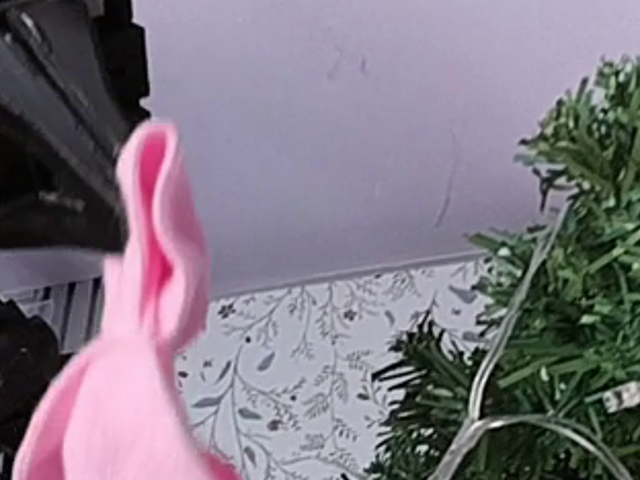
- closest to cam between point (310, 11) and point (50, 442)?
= point (50, 442)
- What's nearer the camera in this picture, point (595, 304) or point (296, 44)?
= point (595, 304)
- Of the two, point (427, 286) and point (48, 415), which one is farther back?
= point (427, 286)
